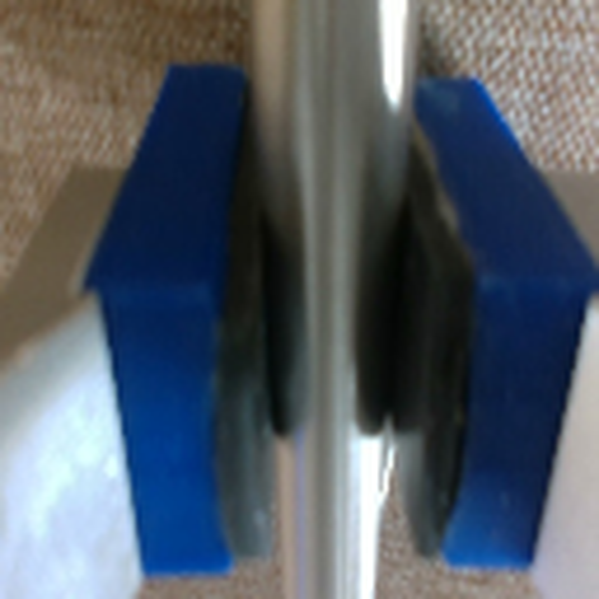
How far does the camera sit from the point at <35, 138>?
around 21.7 centimeters
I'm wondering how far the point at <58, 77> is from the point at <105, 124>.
around 1.9 centimeters
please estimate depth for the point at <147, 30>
around 19.2 centimeters
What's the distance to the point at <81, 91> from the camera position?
around 20.6 centimeters
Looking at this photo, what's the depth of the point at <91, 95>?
around 20.6 centimeters
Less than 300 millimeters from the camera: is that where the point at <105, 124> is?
yes
